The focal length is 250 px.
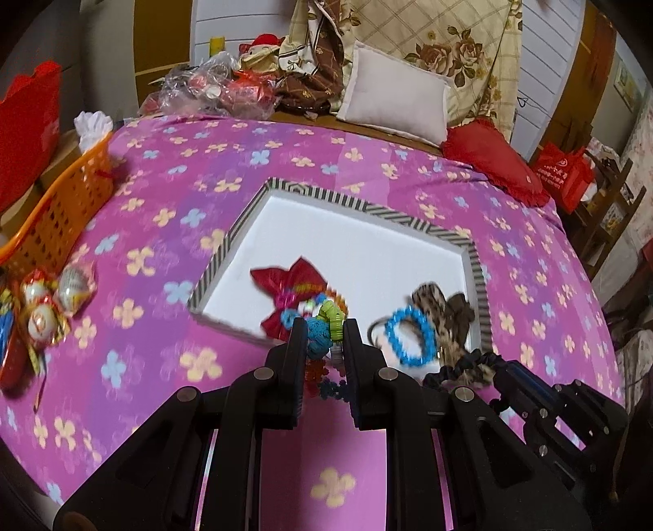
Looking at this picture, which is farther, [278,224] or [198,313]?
[278,224]

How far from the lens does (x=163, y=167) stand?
0.40m

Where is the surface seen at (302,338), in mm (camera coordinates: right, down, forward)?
(-9, 30, 103)

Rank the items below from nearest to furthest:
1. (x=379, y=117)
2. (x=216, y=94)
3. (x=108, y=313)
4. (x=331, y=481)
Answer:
(x=331, y=481) < (x=108, y=313) < (x=216, y=94) < (x=379, y=117)

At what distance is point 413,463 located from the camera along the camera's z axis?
4.3cm

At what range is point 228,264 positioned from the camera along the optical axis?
0.28 metres

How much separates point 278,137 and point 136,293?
450 mm

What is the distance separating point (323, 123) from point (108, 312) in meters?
0.75

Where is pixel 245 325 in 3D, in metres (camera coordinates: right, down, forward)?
(-0.081, 0.060, 0.248)

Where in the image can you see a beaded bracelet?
(322, 326)

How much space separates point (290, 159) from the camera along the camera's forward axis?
462mm

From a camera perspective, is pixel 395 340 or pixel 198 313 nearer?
pixel 198 313

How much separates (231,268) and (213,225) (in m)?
0.09

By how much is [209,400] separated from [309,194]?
324 mm

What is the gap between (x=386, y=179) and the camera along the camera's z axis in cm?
43.8

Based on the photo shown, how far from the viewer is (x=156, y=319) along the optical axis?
232 mm

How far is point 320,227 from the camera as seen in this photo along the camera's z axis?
348 mm

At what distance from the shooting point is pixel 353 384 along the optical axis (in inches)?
3.11
